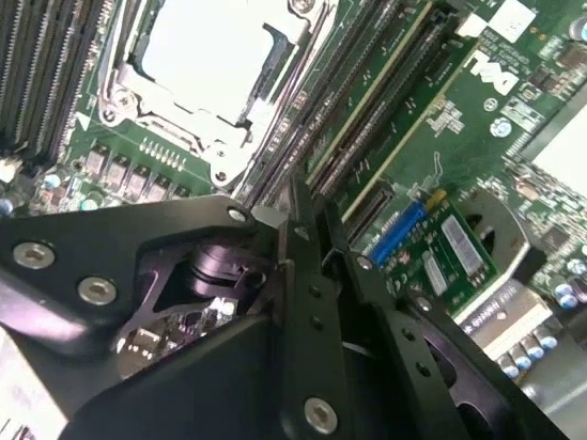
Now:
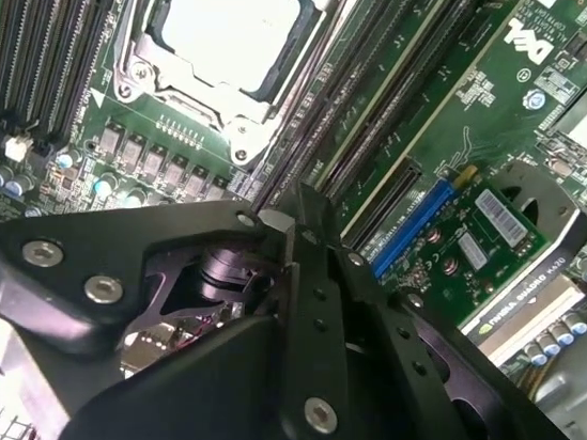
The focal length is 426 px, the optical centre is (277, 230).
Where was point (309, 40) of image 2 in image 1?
[283, 70]
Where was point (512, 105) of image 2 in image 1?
[480, 132]
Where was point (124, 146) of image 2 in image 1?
[109, 167]
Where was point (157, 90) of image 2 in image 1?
[139, 115]
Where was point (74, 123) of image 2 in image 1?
[61, 144]
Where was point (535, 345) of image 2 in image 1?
[507, 357]
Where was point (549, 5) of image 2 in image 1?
[512, 40]
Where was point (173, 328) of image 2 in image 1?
[159, 338]
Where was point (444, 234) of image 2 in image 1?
[412, 256]
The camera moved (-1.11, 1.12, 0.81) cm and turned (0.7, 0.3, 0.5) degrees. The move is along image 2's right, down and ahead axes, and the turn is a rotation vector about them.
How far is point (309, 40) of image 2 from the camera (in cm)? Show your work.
In image 1: (283, 70)
Lens distortion: small
Corrected for the turn = (283, 70) rotated by (-0.7, -0.3, -0.5) degrees = (279, 76)
Disparity in y = 76 − 40 = 36 px
Pixels from centre = 76 − 230 = -154 px
Depth = (focal length × move down − pixels from centre × move ahead) / disparity = (426 × 1.12 − (-154) × 0.81) / 36 = (477.12 − (-124.74)) / 36 = 601.86 / 36 = 16.7 cm
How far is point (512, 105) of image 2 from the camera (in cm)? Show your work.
In image 1: (480, 132)
Lens distortion: small
Corrected for the turn = (480, 132) rotated by (-0.7, -0.3, -0.5) degrees = (476, 136)
Disparity in x = 476 − 512 = -36 px
Pixels from centre = 476 − 277 = 199 px
Depth = (focal length × move right − pixels from centre × move ahead) / disparity = (426 × (-1.11) − 199 × 0.81) / (-36) = (-472.86 − 161.19) / (-36) = -634.05 / (-36) = 17.6 cm
